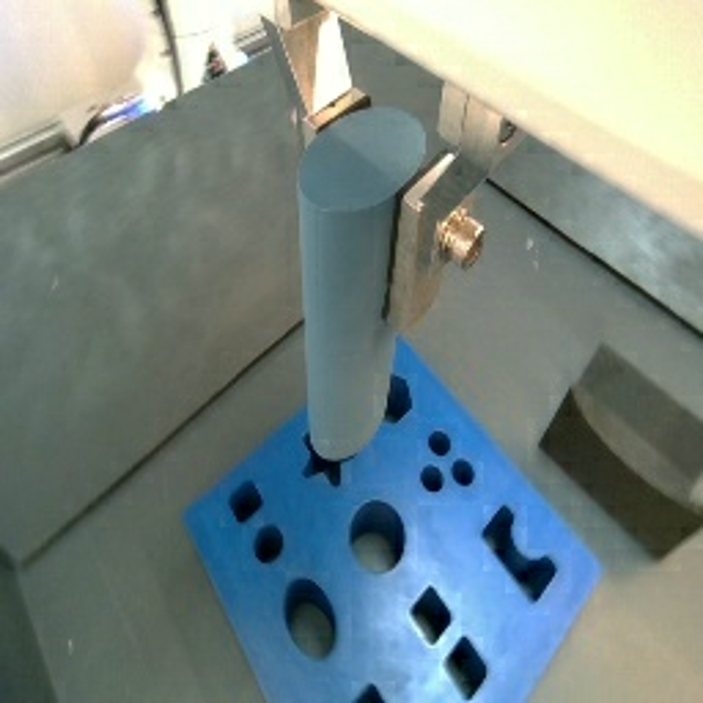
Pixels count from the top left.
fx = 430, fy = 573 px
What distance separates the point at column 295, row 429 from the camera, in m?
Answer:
0.374
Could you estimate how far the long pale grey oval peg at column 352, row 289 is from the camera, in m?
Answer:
0.128
